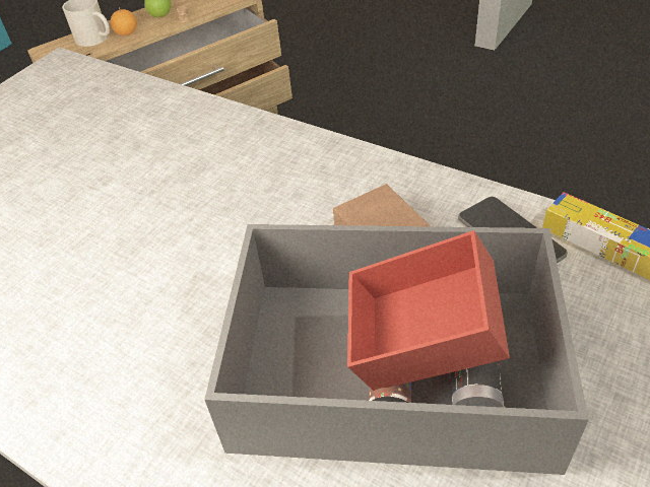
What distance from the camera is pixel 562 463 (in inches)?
27.59

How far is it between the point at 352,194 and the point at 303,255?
8.68 inches

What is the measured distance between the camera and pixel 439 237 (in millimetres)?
829

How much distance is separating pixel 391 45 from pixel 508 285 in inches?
75.49

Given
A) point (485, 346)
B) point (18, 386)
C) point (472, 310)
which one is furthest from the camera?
point (18, 386)

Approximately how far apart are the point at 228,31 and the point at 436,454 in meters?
1.350

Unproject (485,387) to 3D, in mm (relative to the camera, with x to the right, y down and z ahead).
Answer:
(179, 160, 734)

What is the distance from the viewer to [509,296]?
89.0 centimetres

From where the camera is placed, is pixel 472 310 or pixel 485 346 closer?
pixel 485 346

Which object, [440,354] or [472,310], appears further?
[472,310]

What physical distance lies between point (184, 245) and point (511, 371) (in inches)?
20.14

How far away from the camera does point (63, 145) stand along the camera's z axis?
1.212 m

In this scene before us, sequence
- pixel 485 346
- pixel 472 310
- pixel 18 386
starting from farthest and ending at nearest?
pixel 18 386 → pixel 472 310 → pixel 485 346

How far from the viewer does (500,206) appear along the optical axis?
1005mm

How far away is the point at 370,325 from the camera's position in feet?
2.619

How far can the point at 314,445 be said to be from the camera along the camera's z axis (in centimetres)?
72.7

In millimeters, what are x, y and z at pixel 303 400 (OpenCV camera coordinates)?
(-22, 160, 668)

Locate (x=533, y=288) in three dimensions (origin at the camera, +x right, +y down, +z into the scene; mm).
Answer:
(271, 59, 859)

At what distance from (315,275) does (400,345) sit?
0.602ft

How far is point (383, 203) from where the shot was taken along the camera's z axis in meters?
0.971

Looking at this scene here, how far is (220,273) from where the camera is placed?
0.960 metres

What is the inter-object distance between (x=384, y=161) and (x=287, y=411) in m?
0.553
